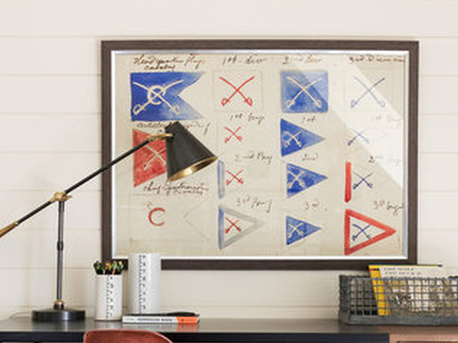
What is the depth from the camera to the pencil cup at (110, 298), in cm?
261.7
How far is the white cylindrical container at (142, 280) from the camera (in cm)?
262.7
